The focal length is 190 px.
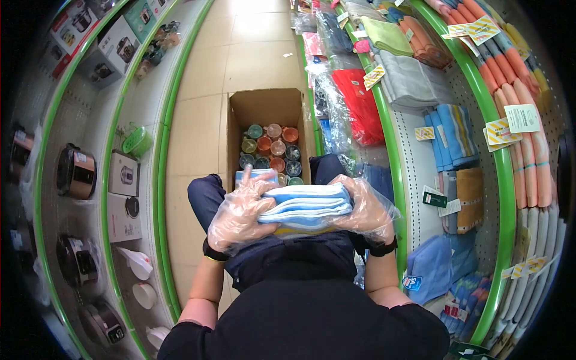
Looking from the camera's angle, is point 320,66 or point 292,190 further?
point 320,66

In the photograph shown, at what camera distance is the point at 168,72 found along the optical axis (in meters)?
1.011

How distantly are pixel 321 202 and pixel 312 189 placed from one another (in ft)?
0.079

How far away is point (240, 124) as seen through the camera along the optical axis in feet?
3.311

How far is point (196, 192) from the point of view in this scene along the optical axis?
22.94 inches

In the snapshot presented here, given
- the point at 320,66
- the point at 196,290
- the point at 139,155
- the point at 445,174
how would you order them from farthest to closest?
the point at 139,155 → the point at 320,66 → the point at 445,174 → the point at 196,290

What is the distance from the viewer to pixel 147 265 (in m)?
0.660

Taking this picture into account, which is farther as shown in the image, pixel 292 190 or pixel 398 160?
pixel 398 160

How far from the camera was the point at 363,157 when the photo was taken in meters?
0.731

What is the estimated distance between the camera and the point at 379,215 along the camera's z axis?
27.7 centimetres

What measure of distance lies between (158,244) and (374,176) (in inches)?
46.78

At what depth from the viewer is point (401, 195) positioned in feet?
1.425

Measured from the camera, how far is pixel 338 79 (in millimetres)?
732

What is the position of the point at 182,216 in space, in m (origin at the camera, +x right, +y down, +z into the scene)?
(-0.680, 0.256, 1.029)

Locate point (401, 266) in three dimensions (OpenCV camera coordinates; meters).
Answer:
(0.311, 0.250, 0.402)

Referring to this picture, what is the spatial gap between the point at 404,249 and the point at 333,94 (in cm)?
63.9

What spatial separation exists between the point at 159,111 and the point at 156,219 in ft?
2.295

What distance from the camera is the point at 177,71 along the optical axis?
1.053 meters

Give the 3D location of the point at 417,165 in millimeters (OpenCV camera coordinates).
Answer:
(375, -33, 449)

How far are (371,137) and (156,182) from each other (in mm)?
1183

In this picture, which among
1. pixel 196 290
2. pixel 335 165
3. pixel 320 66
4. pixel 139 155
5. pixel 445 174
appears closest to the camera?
pixel 196 290

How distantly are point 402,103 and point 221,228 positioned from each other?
1.775 feet

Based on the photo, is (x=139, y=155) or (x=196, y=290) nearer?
(x=196, y=290)
